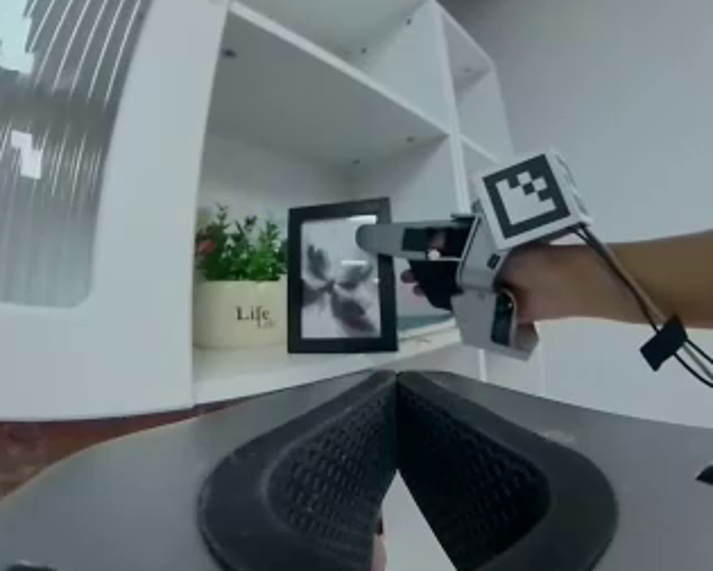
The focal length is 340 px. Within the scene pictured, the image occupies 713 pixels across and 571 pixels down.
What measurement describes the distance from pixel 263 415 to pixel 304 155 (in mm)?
547

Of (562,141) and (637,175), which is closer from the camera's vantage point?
(637,175)

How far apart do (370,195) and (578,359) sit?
2.465 ft

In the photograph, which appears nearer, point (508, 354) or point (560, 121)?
point (508, 354)

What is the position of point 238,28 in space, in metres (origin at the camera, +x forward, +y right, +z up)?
(0.258, -0.119, 0.237)

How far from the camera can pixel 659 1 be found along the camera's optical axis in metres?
0.580

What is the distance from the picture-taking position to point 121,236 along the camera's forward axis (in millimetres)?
180

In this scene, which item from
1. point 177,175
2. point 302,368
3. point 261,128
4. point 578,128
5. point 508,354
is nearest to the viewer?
point 177,175

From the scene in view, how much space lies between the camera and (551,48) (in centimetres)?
85.3

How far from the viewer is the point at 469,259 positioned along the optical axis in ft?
0.816

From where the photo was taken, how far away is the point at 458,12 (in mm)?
1088

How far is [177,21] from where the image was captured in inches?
7.41

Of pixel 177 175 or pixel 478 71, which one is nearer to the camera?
pixel 177 175

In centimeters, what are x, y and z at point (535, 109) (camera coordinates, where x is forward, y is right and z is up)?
(91.7, 58.3, 55.0)

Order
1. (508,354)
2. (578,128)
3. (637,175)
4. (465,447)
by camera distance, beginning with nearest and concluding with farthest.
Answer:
(465,447)
(508,354)
(637,175)
(578,128)

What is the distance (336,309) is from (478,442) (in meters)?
0.277

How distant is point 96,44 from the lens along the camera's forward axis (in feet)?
0.523

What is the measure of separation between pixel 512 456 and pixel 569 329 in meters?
0.999

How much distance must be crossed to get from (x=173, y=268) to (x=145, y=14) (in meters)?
0.182

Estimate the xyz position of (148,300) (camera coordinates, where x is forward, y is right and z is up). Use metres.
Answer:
(0.193, -0.124, -0.013)

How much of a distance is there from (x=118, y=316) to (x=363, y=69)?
2.244 feet

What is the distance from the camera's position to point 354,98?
395mm

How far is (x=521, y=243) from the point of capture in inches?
8.92
